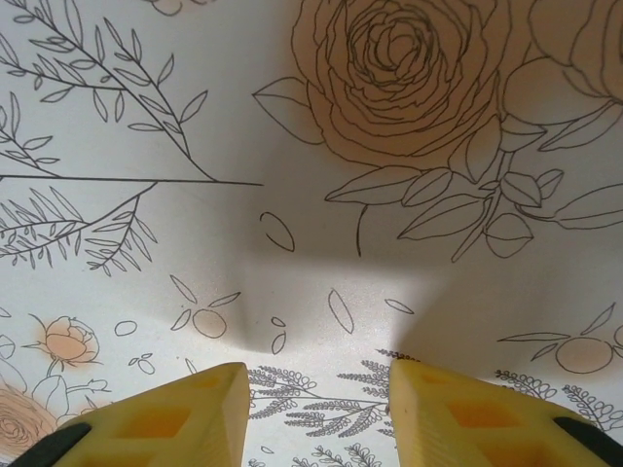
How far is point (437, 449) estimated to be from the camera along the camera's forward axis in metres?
0.060

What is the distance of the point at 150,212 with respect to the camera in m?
0.088

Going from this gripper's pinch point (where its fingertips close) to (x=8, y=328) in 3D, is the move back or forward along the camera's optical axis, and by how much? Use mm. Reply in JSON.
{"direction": "forward", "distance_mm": 19}

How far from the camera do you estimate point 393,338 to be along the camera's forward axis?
0.092 m

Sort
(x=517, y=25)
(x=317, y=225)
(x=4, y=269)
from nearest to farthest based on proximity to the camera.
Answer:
1. (x=517, y=25)
2. (x=317, y=225)
3. (x=4, y=269)

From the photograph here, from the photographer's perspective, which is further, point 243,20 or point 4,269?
point 4,269

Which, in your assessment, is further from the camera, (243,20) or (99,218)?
(99,218)

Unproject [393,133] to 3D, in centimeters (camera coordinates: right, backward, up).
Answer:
(1.5, -7.2, 1.9)

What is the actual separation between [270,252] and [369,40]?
48mm

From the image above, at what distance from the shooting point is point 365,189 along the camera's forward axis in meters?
0.078

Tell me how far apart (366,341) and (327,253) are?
1.02 inches

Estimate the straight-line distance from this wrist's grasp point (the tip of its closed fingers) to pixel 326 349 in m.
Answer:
0.007

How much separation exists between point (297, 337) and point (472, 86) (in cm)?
6.8

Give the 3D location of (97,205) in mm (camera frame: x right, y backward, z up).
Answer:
(-51, -89, 7)

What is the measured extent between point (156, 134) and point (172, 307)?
0.045 metres

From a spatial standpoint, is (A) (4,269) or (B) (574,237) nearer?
(B) (574,237)

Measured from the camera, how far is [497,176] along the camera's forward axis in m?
0.073

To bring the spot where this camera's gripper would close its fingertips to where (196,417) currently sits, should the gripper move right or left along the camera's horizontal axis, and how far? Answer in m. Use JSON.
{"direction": "left", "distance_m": 0.022}

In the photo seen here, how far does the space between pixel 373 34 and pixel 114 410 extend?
81 mm

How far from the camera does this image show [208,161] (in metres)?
0.080

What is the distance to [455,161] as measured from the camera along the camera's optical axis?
0.073 metres

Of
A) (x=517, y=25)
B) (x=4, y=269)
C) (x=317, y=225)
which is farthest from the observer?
(x=4, y=269)

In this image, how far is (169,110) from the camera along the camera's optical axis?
0.253ft

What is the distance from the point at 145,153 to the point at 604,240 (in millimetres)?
96

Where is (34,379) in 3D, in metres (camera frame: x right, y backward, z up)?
(-0.090, -0.121, -0.047)

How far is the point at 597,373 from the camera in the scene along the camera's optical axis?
3.43 inches

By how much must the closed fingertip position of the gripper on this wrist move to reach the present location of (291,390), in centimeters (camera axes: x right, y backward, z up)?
(-0.7, -1.2, -0.8)
